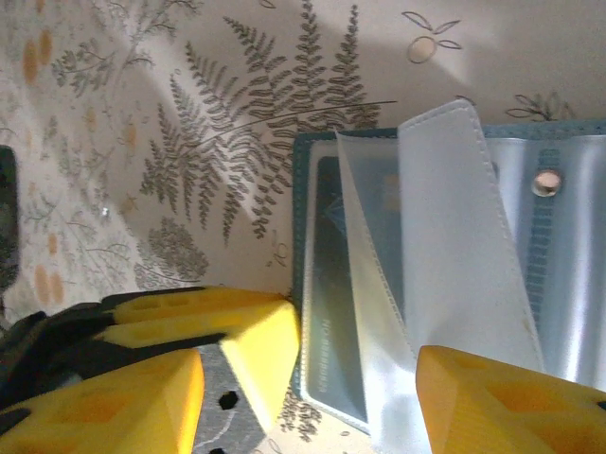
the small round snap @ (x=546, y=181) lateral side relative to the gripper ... right
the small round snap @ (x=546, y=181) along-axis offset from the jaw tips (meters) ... 0.012
